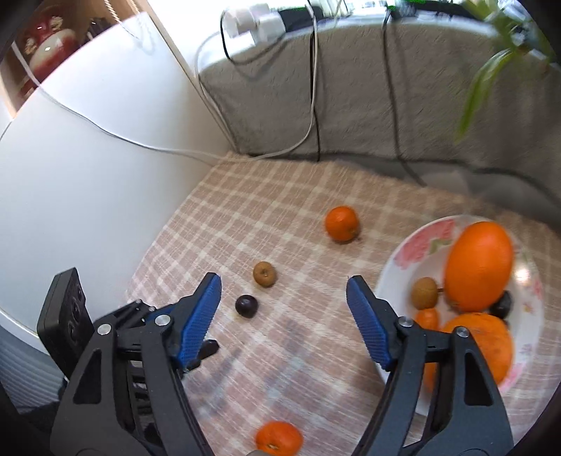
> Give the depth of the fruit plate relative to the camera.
Approx. 165 mm.
